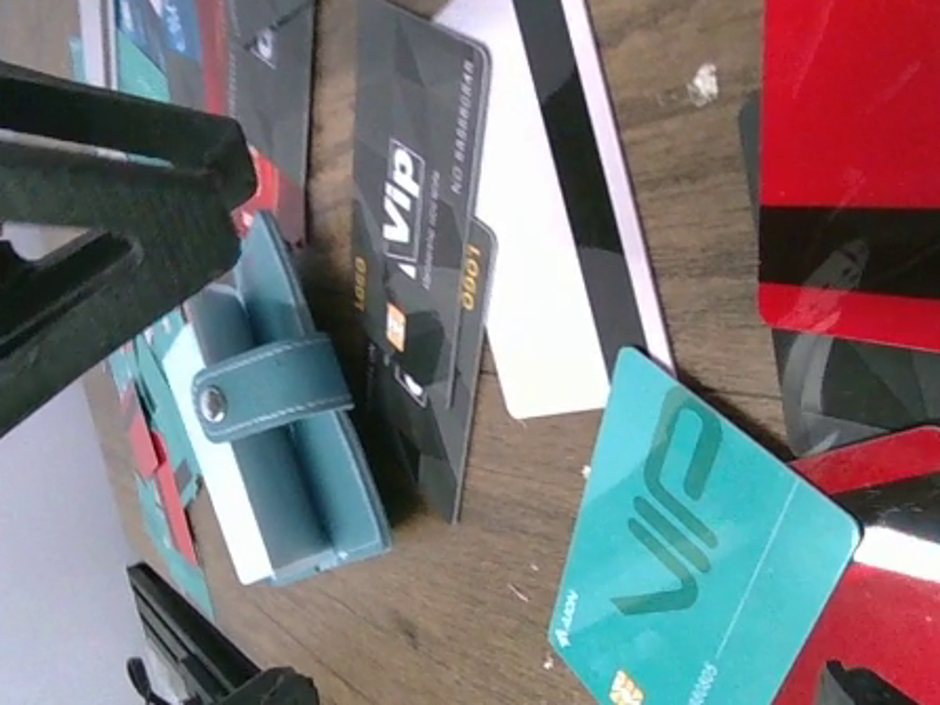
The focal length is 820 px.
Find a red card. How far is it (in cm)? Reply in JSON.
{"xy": [924, 609], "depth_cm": 11.6}
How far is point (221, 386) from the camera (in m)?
0.228
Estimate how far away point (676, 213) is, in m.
0.134
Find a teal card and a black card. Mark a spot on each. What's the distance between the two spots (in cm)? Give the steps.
Teal card: pixel (709, 556), depth ~ 14.6 cm
Black card: pixel (419, 72), depth ~ 17.7 cm
Offset across the image ~ 11.5 cm
Depth offset = 17.7 - 14.6 = 3.1 cm
Total distance = sqrt(offset across the image**2 + depth offset**2) = sqrt(11.5**2 + 3.1**2) = 11.9 cm
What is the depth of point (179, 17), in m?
0.282
